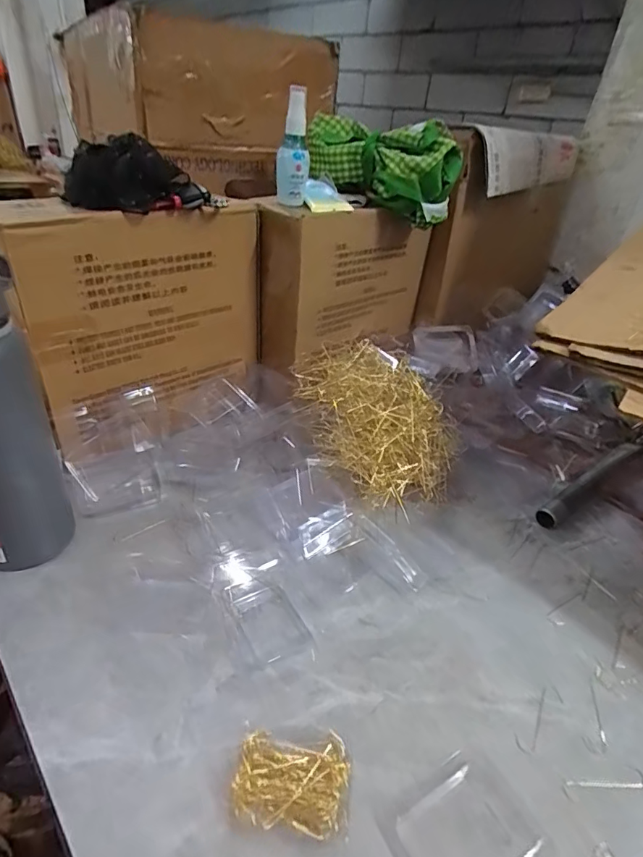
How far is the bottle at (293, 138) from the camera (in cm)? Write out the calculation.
Opposite edges: (292, 85), (292, 207)
Real size ~ 14.6 cm
Size in the image = 207 - 85 = 122 px
Focal length ~ 470 px
Distance = focal length * real size / size in the image = 470 * 14.6 / 122 = 56.2 cm
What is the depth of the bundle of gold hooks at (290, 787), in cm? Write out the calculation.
Opposite edges: (230, 785), (350, 785)
Real size ~ 7.7 cm
Size in the image = 350 - 230 = 120 px
Distance = focal length * real size / size in the image = 470 * 7.7 / 120 = 30.2 cm
